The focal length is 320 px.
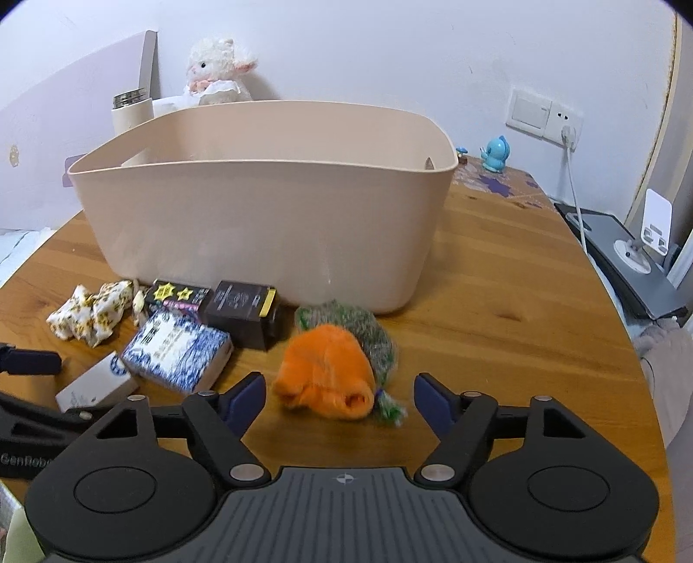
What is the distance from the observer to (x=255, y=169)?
153mm

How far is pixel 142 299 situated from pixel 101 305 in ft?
0.13

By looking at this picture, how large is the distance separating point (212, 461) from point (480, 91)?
2.270ft

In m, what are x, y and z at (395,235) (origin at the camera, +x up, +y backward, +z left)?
(0.039, -0.182, -0.029)

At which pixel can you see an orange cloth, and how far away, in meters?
(327, 373), 0.168 meters

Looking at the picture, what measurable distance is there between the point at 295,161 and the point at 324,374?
0.11 meters

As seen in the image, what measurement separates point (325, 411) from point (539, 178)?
689 mm

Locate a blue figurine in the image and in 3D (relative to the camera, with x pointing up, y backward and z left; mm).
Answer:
(496, 154), at (278, -506, -281)

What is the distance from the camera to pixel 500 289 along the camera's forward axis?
0.915 ft

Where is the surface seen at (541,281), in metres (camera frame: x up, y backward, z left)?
(0.024, -0.295, -0.207)

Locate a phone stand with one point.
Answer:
[637,256]

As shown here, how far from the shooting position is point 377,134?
1.015ft

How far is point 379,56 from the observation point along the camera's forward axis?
0.49 metres

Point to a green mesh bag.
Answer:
(360, 329)

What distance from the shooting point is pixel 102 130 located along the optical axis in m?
0.56

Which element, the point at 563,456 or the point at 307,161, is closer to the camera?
the point at 563,456

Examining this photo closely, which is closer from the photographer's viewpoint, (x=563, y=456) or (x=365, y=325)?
(x=563, y=456)

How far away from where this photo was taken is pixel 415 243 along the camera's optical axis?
0.19m

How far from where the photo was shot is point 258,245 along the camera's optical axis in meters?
0.19

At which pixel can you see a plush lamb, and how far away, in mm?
(217,72), 455 mm

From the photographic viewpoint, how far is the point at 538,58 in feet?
1.33

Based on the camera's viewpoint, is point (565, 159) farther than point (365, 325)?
Yes
